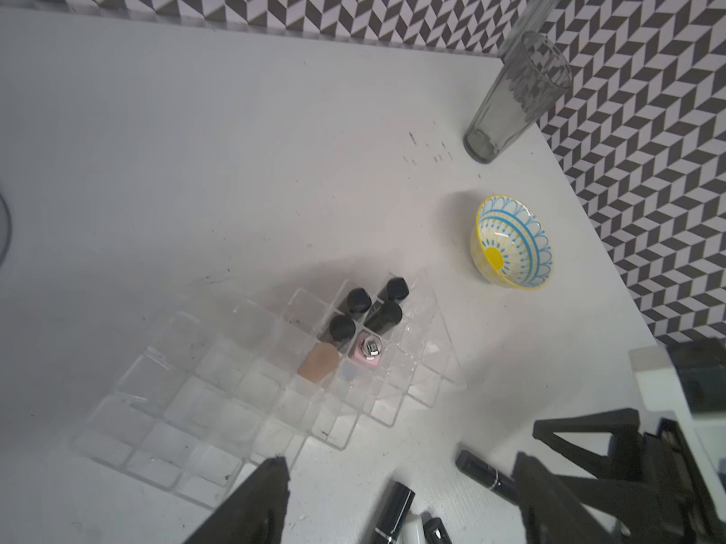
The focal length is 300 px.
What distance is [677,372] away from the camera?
0.520 ft

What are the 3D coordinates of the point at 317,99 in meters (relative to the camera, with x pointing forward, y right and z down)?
(0.436, -0.058, -0.218)

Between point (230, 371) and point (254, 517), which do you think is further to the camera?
point (230, 371)

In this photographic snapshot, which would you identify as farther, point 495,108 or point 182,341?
point 495,108

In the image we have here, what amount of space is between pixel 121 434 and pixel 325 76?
45.3 cm

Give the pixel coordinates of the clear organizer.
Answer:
(208, 415)

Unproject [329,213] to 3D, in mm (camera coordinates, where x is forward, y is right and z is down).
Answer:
(371, -36, -63)

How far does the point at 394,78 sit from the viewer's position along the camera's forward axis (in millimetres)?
512

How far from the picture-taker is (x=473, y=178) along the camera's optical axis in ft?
1.585

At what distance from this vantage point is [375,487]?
27.1 cm

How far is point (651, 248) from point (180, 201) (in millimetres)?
730

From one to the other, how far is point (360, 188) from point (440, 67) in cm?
33.3

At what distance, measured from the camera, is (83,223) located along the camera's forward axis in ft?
0.944

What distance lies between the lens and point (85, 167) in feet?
1.008

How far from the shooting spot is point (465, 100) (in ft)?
1.830

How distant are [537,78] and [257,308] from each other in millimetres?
411

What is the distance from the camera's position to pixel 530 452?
1.093 ft

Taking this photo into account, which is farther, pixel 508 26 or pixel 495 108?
pixel 508 26
